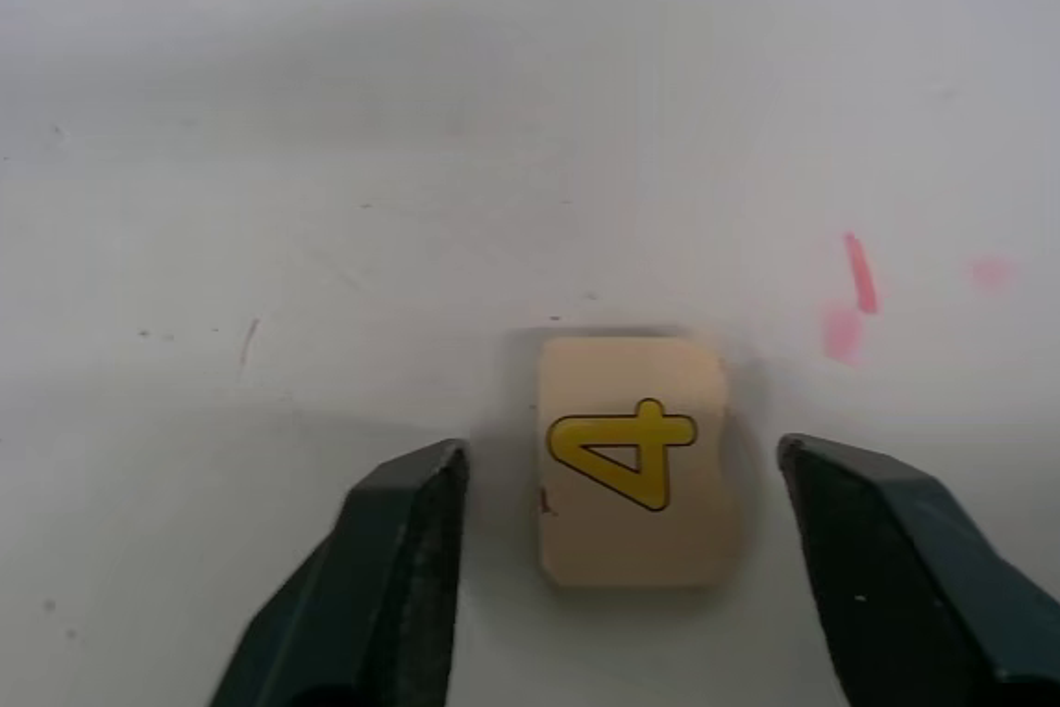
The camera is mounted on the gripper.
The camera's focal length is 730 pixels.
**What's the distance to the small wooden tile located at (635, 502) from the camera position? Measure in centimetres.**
The camera is 10.1 cm from the small wooden tile located at (635, 502).

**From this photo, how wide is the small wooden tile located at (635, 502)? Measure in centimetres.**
I'd say 2.5 cm.

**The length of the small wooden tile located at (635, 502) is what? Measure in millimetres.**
Roughly 36 mm at its longest.

